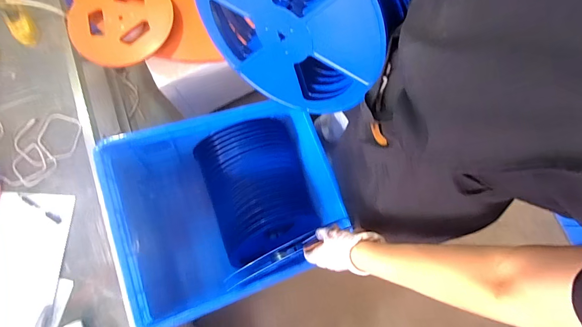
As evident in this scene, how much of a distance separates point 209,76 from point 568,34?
958 mm

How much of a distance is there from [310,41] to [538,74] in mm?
333

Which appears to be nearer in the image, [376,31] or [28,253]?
[376,31]

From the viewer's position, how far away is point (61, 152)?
0.83 m

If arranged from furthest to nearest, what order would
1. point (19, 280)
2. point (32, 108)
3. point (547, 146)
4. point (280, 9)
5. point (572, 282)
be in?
1. point (32, 108)
2. point (19, 280)
3. point (280, 9)
4. point (572, 282)
5. point (547, 146)

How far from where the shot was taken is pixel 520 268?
11.57 inches

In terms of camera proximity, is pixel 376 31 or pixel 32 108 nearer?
pixel 376 31

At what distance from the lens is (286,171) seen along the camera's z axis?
3.223 ft

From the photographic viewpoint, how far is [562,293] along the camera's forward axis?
235 mm

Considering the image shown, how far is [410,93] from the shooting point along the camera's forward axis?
25.9cm

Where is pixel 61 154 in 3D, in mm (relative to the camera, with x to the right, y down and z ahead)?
(-623, -24, 828)

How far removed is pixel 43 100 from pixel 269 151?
0.65 meters

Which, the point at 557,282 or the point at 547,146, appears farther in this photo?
the point at 557,282

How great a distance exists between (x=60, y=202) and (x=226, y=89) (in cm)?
61.7

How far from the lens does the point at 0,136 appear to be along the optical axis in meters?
0.83

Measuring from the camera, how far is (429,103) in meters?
0.23

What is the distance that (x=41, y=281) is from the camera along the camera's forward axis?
0.75m

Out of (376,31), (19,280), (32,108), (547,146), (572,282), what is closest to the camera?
(547,146)

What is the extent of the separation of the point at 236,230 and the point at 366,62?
2.146 feet

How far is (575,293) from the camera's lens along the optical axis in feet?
0.71

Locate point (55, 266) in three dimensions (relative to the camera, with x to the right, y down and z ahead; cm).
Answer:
(-59.2, 26.0, 76.4)

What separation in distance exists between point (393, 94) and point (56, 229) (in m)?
0.87

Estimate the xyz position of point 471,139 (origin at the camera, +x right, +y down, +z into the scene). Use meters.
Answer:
(0.121, -0.016, 0.204)
